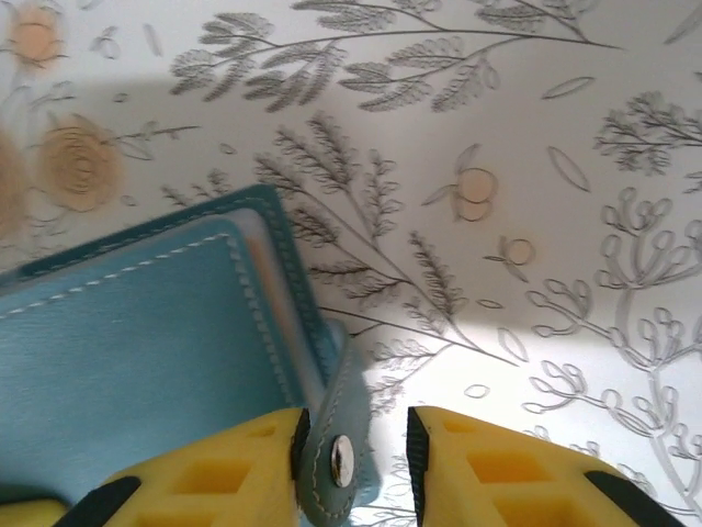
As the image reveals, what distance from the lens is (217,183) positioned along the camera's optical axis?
0.405 ft

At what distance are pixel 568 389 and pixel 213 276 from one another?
9.7 cm

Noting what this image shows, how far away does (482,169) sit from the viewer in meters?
0.107

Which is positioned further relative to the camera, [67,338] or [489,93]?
[489,93]

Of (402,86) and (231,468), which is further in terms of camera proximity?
(402,86)

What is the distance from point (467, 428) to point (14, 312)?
0.270 feet

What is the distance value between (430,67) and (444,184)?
29 mm

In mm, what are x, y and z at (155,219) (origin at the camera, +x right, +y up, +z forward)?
(-61, 13, 130)

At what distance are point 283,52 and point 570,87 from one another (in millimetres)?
71

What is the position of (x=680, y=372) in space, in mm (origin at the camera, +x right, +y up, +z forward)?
(83, -28, 108)

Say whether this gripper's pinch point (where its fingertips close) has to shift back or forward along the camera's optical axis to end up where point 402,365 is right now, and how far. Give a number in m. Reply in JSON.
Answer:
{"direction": "forward", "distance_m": 0.031}

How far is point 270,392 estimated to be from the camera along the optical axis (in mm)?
95

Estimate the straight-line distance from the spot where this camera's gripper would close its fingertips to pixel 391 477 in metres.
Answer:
0.053

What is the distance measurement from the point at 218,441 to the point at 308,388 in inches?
1.26

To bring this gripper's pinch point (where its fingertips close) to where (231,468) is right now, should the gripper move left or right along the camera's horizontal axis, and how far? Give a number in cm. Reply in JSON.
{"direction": "left", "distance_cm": 2.1}

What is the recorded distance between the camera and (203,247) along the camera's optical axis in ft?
0.271

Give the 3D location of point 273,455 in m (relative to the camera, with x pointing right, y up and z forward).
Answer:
(-0.013, -0.031, 0.068)

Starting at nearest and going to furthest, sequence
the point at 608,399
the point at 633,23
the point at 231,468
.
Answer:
the point at 231,468
the point at 633,23
the point at 608,399

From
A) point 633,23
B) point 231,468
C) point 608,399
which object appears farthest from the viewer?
point 608,399

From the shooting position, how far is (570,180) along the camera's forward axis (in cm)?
10.3

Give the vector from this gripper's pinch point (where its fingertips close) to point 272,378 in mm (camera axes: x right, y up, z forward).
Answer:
(-19, 10, 0)

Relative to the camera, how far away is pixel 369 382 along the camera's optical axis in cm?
12.8

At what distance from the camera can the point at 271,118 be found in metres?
0.116

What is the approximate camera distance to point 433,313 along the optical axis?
119 mm

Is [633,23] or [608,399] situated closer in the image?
[633,23]

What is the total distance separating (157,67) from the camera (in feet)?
0.391

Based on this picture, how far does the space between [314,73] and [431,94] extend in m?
0.031
